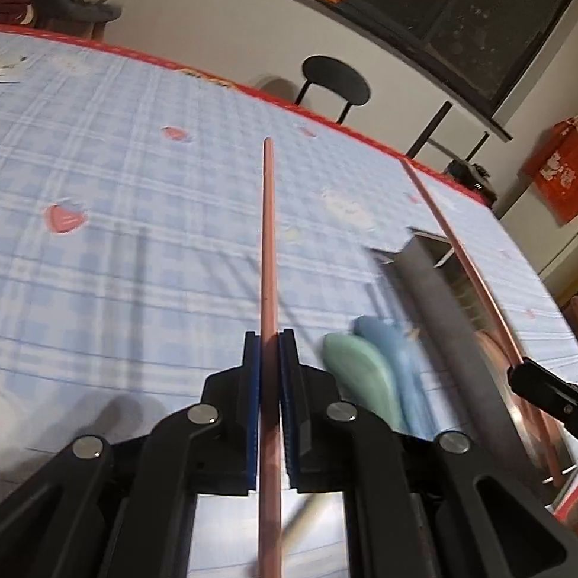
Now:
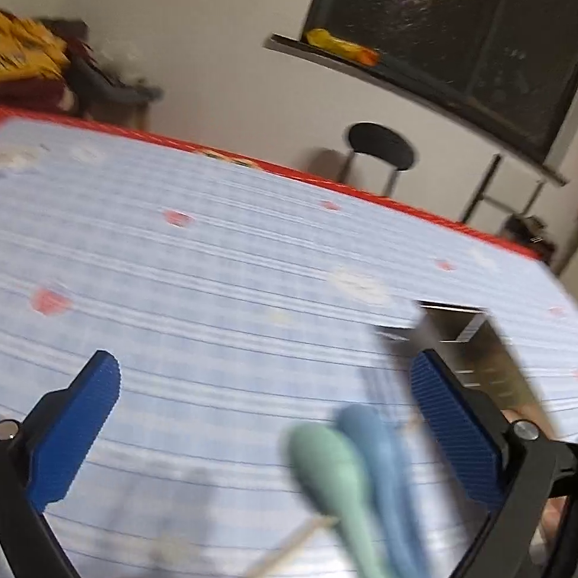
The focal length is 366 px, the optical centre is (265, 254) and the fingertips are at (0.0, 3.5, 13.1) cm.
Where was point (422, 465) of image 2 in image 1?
[425, 374]
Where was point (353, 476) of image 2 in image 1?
[386, 382]
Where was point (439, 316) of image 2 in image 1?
[425, 243]
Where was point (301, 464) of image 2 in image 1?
[341, 372]
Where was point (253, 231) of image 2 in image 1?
[248, 151]
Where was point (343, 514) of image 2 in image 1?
[384, 417]
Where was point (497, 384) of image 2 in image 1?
[468, 309]
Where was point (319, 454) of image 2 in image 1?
[355, 362]
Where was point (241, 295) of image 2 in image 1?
[252, 212]
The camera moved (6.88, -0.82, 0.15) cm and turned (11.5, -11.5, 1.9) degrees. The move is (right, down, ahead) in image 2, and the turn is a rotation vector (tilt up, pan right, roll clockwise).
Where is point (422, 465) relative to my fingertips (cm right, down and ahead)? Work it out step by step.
Same point in image 1: (425, 374)
Lens distortion: large, but it mostly cancels out here
Without the rotation = (425, 374) rotated by (-11.5, 11.5, -1.9) degrees = (552, 477)
Shift in x = 552 - 422 = 130 px
Pixels from centre = 552 - 265 = 287 px
Depth = (focal length * move right - pixels from centre * move ahead) / shift = (366 * 6.88 - 287 * 0.15) / 130 = (2518.08 - 43.05) / 130 = 2475.03 / 130 = 19.0 cm
Right of the camera ~ 10.0 cm
Down from the camera ~ 13.5 cm
Offset = (right, down, depth) - fingertips = (10.0, 13.5, 19.0) - (0.0, 3.5, 13.1) = (10.0, 10.0, 5.9) cm
Would closing now pinch that exact spot? no
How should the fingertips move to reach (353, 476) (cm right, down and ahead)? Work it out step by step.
Same point in image 1: (386, 382)
Lens distortion: large, but it mostly cancels out here
Without the rotation = (386, 382) rotated by (-11.5, 11.5, -1.9) degrees = (500, 485)
Shift in x = 500 - 353 = 147 px
Pixels from centre = 500 - 265 = 235 px
Depth = (focal length * move right - pixels from centre * move ahead) / shift = (366 * 6.88 - 235 * 0.15) / 147 = (2518.08 - 35.25) / 147 = 2482.83 / 147 = 16.9 cm
Right of the camera ~ 4.8 cm
Down from the camera ~ 12.1 cm
Offset = (right, down, depth) - fingertips = (4.8, 12.1, 16.9) - (0.0, 3.5, 13.1) = (4.8, 8.6, 3.8) cm
Would closing now pinch that exact spot? no
